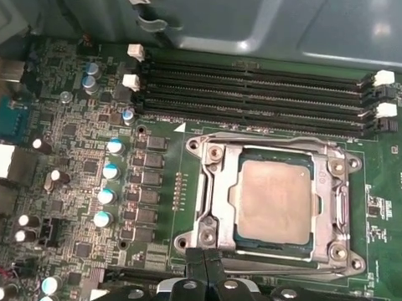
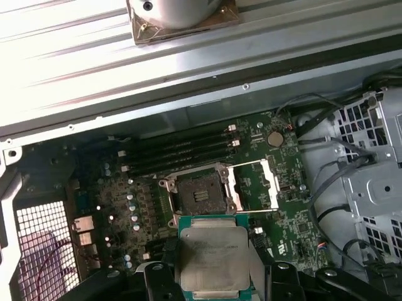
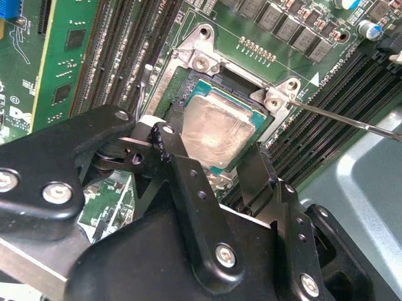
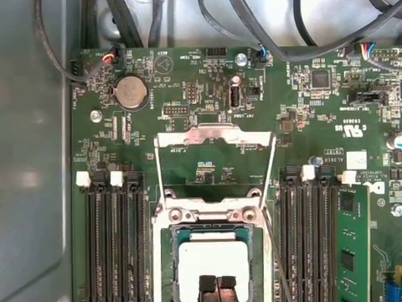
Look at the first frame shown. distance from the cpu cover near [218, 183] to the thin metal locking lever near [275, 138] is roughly 45 mm
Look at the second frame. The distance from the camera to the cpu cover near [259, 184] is 332 mm.
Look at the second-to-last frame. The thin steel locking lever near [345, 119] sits 104 mm from the camera.
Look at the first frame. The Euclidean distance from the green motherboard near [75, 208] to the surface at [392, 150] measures 188 mm.
